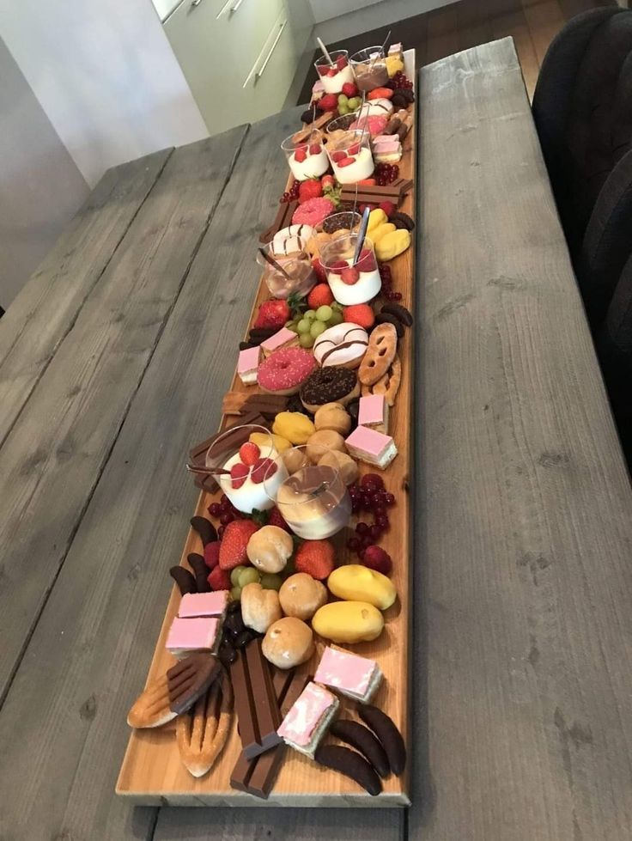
Q1. What's the range from the camera to the pink frosted cake square at (308, 719) in mm? A rough figure will do.
A1. 674

Q2. Give your best guess for how wide the mini donut at (285, 370) is. In mm, please. A rough figure will do.
A2. 67

Q3. What's the physical length of the chocolate glazed donut at (329, 387) in mm? A rough figure will do.
A3. 64

Q4. Does the dessert glass at (310, 496) surpass 30 millimetres in width? Yes or no?
A4. Yes.

Q5. open gripper how much for the pink frosted cake square at (308, 719) in mm? A rough figure will do.
A5. 32

Q6. Grasp planning: width of the dark chocolate piece at (385, 735) in mm? A rough figure will do.
A6. 16

